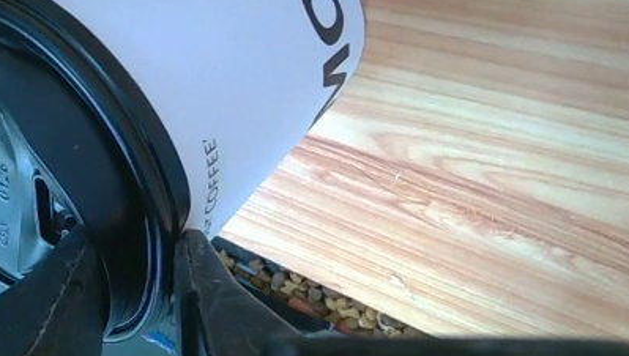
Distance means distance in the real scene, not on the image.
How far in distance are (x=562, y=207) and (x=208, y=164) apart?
11.7 cm

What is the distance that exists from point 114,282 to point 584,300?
0.496 ft

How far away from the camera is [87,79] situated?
0.117 meters

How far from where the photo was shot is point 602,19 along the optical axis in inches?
7.04

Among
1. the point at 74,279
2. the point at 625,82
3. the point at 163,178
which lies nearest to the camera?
the point at 74,279

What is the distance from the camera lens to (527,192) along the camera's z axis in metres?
0.214

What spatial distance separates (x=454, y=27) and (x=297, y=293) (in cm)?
15.5

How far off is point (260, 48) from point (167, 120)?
1.54 inches

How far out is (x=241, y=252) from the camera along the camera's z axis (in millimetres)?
312

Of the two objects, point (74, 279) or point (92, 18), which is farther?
point (92, 18)

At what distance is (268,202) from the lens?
27.3cm

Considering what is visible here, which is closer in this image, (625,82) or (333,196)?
(625,82)

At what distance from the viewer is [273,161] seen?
0.167 meters

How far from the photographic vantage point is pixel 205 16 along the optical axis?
0.147 meters

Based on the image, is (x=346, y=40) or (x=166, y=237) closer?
(x=166, y=237)

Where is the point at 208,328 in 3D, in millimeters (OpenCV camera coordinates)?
(-14, 19, 86)

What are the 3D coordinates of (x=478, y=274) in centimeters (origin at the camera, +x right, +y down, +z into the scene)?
(5.2, 3.2, 23.9)

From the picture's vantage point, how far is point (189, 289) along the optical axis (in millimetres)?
101

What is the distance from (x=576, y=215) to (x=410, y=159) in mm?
48

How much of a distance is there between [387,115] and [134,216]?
11.7cm

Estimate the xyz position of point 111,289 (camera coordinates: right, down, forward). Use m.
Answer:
(-0.040, 0.022, 0.129)

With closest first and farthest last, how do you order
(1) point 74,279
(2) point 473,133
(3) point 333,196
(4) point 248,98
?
(1) point 74,279 → (4) point 248,98 → (2) point 473,133 → (3) point 333,196

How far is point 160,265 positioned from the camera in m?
0.128
